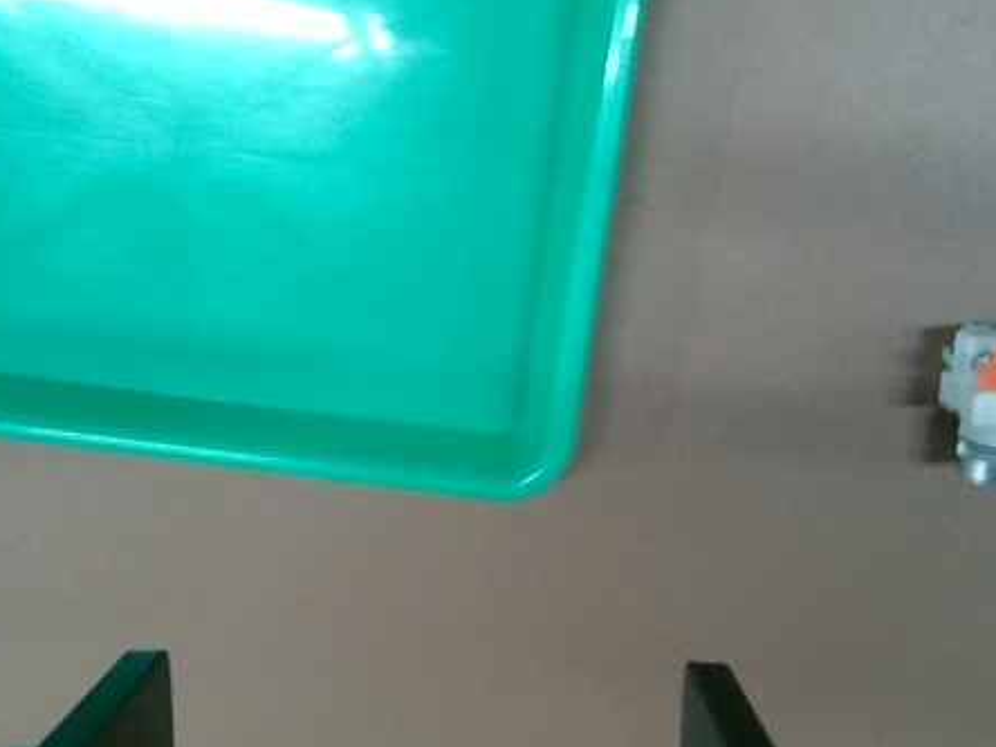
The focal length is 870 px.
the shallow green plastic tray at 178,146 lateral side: Left
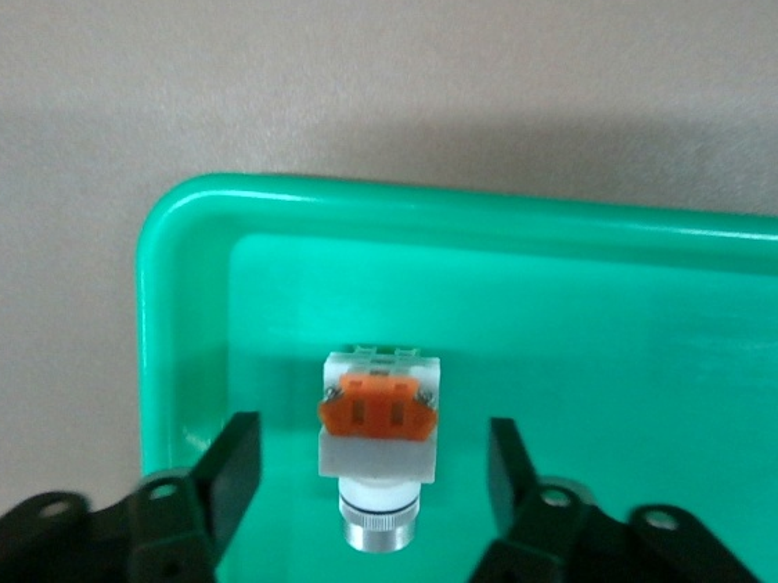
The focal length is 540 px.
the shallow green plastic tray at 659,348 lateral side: Right
